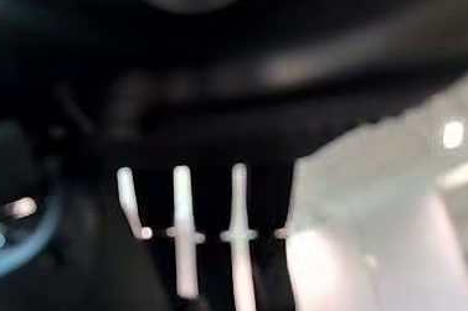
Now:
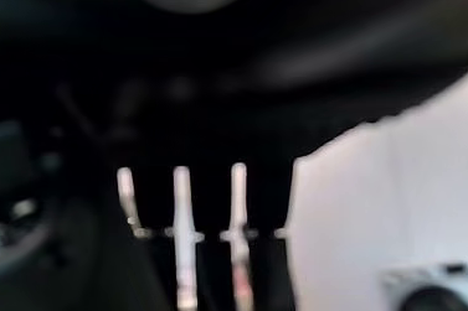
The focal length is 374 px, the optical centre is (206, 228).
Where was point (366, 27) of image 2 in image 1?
on the gripper
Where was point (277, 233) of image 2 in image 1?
on the gripper
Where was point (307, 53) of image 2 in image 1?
on the gripper
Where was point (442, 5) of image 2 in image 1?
on the gripper
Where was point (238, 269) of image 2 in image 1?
out of view
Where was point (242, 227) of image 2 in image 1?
out of view
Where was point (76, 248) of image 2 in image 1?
on the gripper
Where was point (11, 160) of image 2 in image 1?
on the gripper
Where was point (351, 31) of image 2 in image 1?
on the gripper
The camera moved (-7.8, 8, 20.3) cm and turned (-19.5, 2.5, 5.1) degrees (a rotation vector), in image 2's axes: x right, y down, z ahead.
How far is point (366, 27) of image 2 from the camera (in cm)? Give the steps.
Match in image 1: it moves with the camera, so can't triangulate
Depth by eye ~ 5.2 cm
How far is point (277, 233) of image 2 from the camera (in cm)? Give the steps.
Match in image 1: it moves with the camera, so can't triangulate
Depth by eye ~ 12.2 cm
